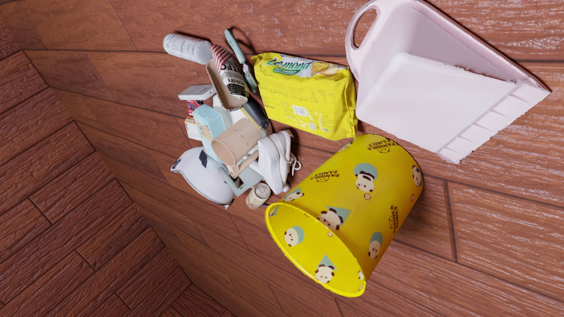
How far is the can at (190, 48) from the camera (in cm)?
103.3
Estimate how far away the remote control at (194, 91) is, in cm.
115.1
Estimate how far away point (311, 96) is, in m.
0.80
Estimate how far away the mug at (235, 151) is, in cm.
103.4
